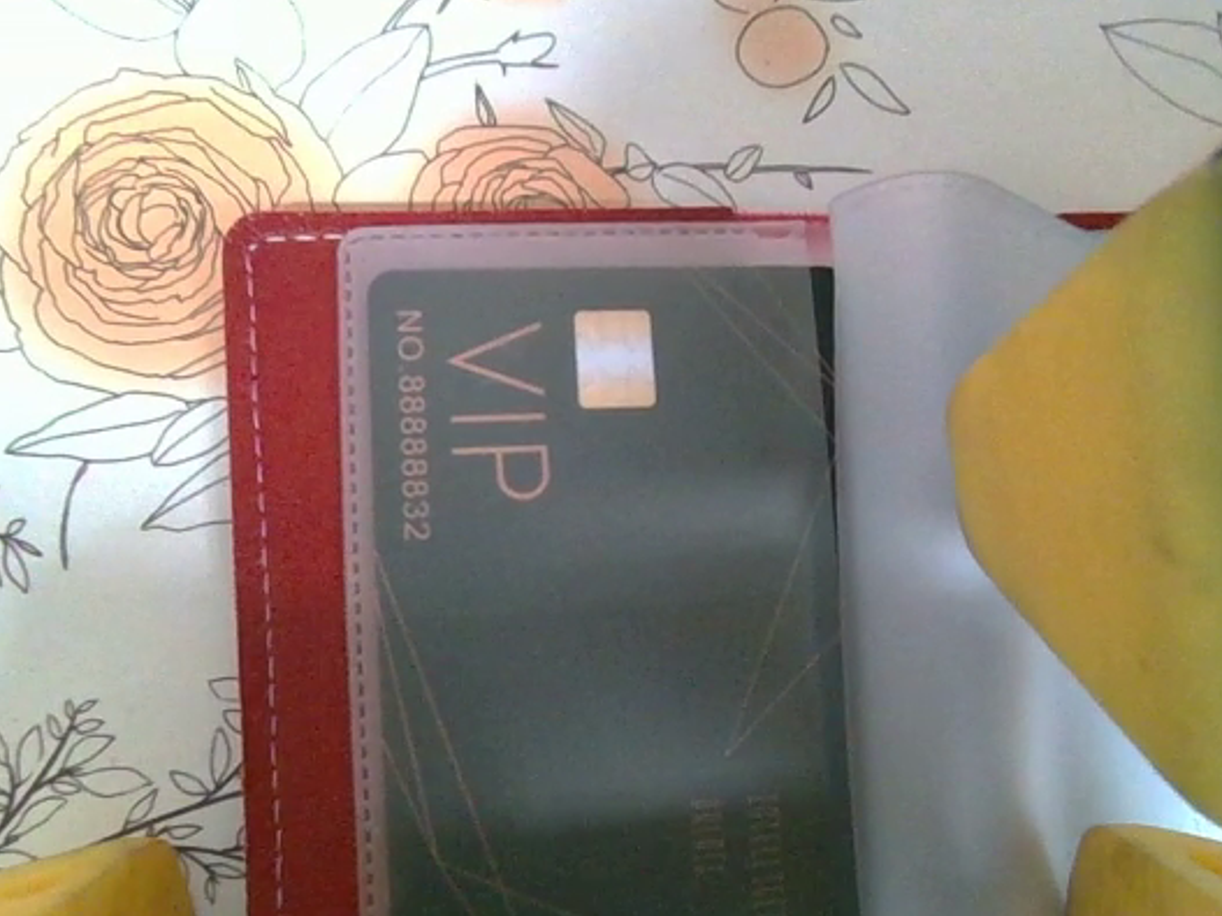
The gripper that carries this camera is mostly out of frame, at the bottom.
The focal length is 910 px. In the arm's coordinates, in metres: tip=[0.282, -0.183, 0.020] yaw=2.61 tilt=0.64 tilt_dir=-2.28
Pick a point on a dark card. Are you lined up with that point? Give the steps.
Dark card: at (604, 750)
Spot straight below the gripper: (628, 872)
Error right in the picture ~ -0.003 m
Error up in the picture ~ 0.012 m
Picture right, in the arm's axes = (cos(yaw), sin(yaw)) = (cos(2.61), sin(2.61)) = (-0.862, 0.507)
Picture up, in the arm's axes = (-sin(yaw), cos(yaw)) = (-0.507, -0.862)
Move = error right * picture right + error up * picture up = -0.003 * (-0.862, 0.507) + 0.012 * (-0.507, -0.862) = (-0.003, -0.012) m
Target = tip + move = (0.282, -0.183) + (-0.003, -0.012) = (0.279, -0.195) m
Length of the move = sqrt((-0.003)**2 + (-0.012)**2) = 0.012 m
Lined up (within 0.02 m)? 0.012 < 0.02, so yes
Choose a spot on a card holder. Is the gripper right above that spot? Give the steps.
Card holder: at (258, 750)
Spot straight below the gripper: (628, 872)
Error right in the picture ~ -0.038 m
Error up in the picture ~ 0.014 m
Picture right, in the arm's axes = (cos(yaw), sin(yaw)) = (cos(2.61), sin(2.61)) = (-0.862, 0.507)
Picture up, in the arm's axes = (-sin(yaw), cos(yaw)) = (-0.507, -0.862)
Move = error right * picture right + error up * picture up = -0.038 * (-0.862, 0.507) + 0.014 * (-0.507, -0.862) = (0.026, -0.031) m
Target = tip + move = (0.282, -0.183) + (0.026, -0.031) = (0.308, -0.214) m
Length of the move = sqrt(0.026**2 + (-0.031)**2) = 0.040 m
Lined up (within 0.02 m)? 0.040 >= 0.02, so no
